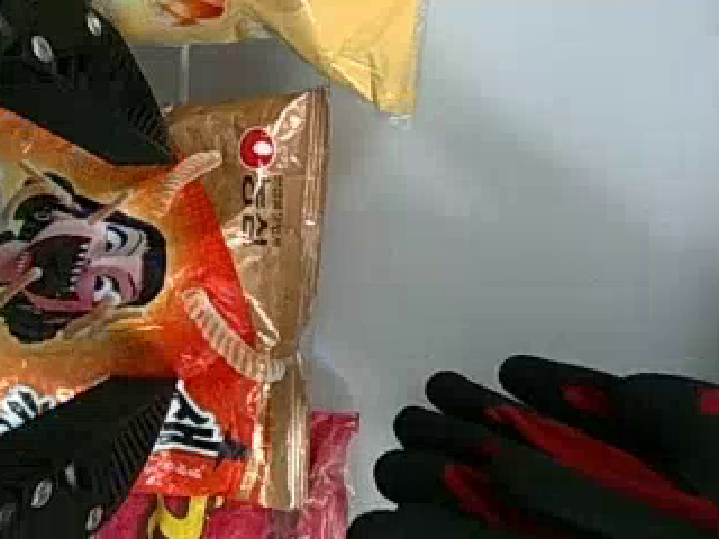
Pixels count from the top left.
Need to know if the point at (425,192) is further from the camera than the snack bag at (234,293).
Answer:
yes
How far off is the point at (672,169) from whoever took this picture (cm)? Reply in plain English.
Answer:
Looking through the camera, the point at (672,169) is about 17.5 cm away.
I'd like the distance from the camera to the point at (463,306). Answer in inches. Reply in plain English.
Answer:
Along the camera's viewing axis, the point at (463,306) is 8.3 in out.
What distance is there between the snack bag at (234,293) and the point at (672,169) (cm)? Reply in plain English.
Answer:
The snack bag at (234,293) and the point at (672,169) sit about 16.1 cm from each other.
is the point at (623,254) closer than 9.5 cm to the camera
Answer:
no
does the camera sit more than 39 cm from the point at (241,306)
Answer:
no
